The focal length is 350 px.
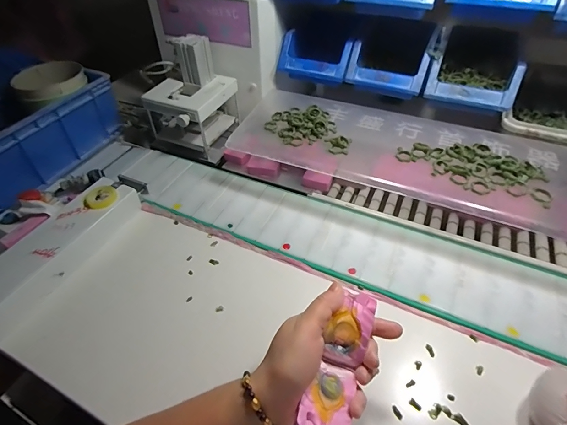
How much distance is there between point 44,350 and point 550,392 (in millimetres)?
534

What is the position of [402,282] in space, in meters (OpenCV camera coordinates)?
(0.151, 0.089, 0.457)

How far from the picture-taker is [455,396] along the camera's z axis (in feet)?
1.23

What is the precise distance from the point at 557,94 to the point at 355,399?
0.59 metres

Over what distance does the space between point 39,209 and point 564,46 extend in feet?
2.87

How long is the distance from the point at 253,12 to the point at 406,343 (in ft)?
1.78

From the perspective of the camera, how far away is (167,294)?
0.46 meters

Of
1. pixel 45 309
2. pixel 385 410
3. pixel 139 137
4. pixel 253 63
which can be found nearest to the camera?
pixel 385 410

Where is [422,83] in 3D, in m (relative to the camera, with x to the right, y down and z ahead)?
(0.216, -0.204, 0.541)

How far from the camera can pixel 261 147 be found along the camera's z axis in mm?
520

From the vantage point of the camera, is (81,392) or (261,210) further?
(261,210)

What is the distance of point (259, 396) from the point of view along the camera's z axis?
28.7 centimetres

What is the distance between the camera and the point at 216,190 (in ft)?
1.90

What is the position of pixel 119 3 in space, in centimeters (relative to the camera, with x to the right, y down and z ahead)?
(-59.0, -75.2, 118.9)

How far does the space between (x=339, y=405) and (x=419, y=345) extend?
0.15 meters

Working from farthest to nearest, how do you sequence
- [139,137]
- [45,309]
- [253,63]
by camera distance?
[139,137] > [253,63] > [45,309]

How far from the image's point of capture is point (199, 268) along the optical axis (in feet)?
1.60

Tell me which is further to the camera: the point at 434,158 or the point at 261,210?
the point at 261,210

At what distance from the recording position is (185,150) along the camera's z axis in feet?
2.20

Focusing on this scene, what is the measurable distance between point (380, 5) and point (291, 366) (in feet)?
1.62

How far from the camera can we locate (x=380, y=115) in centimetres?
55.9

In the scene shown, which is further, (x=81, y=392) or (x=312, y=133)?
(x=312, y=133)

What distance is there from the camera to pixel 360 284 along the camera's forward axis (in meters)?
0.47
